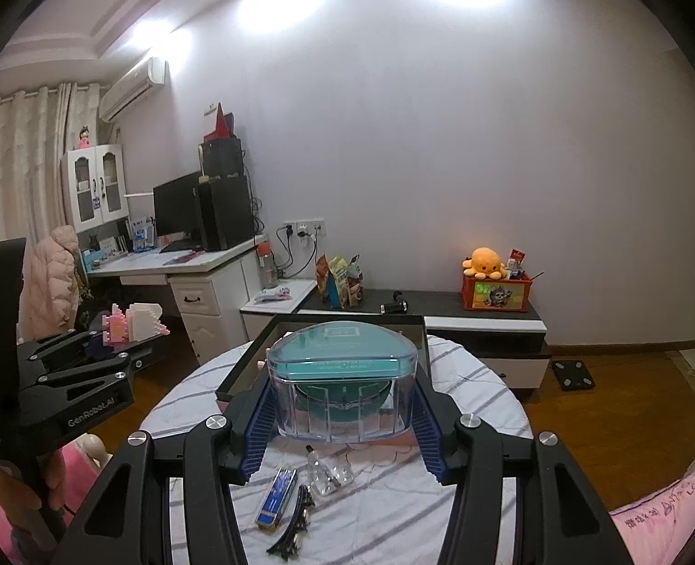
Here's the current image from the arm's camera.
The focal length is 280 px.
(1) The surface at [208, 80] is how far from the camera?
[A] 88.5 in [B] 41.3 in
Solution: [B]
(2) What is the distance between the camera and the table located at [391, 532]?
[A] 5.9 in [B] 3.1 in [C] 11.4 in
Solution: [A]
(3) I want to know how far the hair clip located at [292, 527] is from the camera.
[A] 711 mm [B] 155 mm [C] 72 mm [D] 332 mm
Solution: [B]
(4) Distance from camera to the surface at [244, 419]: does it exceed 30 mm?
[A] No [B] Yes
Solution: [B]
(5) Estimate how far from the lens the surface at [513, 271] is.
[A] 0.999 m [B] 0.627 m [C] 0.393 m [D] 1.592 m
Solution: [A]
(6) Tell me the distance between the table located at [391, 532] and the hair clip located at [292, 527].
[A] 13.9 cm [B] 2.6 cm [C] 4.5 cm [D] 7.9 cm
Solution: [D]
